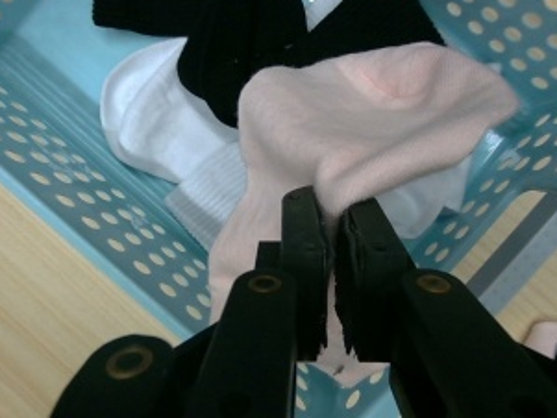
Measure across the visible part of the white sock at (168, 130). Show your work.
Real size ~ 7.3 cm
Edge pixels: (129, 58), (190, 170)
Size in the image = sqrt((190 - 129)**2 + (170 - 58)**2) = 128 px
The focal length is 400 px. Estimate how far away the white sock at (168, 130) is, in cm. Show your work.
Distance = focal length * real size / size in the image = 400 * 7.3 / 128 = 22.8 cm
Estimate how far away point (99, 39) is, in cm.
24.2
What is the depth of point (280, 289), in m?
0.07
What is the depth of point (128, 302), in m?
0.25
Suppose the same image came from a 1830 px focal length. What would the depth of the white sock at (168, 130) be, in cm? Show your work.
Distance = focal length * real size / size in the image = 1830 * 7.3 / 128 = 104.4 cm
